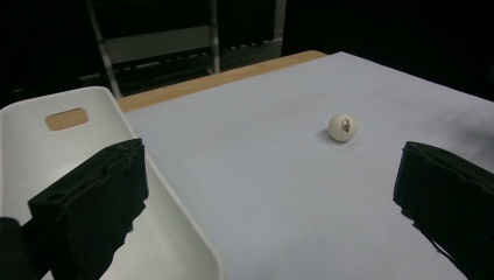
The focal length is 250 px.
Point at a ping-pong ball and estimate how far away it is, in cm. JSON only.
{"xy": [341, 126], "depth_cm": 35.2}
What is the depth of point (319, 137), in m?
0.383
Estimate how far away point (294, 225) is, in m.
0.259
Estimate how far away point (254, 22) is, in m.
2.467
